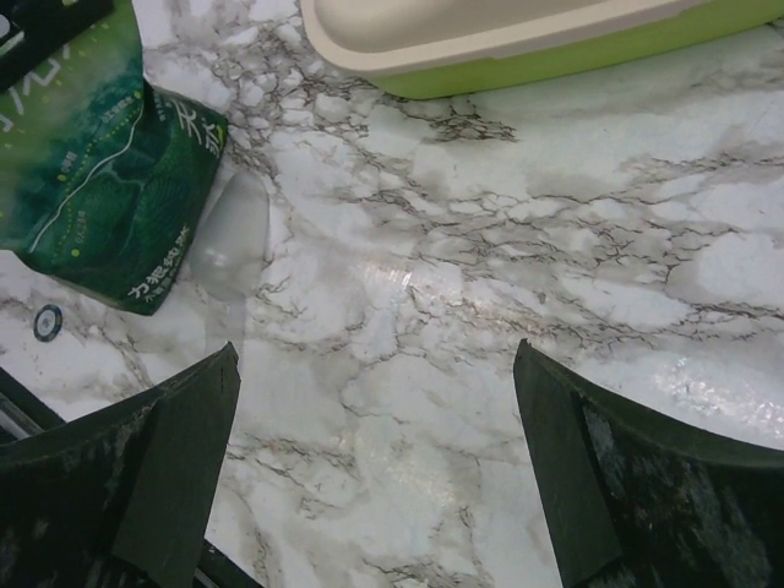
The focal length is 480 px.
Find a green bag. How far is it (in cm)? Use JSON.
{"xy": [110, 159], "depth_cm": 34.3}
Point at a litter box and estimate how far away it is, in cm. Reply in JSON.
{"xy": [418, 48], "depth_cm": 29.4}
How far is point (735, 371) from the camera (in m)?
0.272
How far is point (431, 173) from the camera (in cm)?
36.8
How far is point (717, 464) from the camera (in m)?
0.059
